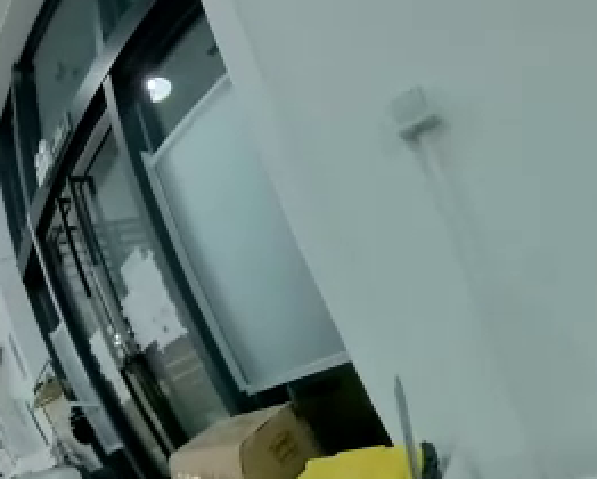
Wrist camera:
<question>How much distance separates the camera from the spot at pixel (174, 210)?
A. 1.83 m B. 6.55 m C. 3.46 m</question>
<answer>A. 1.83 m</answer>
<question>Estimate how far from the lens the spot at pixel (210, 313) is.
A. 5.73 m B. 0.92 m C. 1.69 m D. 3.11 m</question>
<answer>C. 1.69 m</answer>
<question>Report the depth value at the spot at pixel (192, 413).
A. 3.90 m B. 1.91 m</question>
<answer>B. 1.91 m</answer>
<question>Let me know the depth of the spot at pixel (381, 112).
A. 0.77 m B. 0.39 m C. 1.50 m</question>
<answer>A. 0.77 m</answer>
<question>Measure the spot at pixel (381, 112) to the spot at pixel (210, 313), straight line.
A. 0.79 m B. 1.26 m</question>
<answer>B. 1.26 m</answer>
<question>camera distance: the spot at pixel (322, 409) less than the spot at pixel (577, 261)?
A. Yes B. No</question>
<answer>B. No</answer>
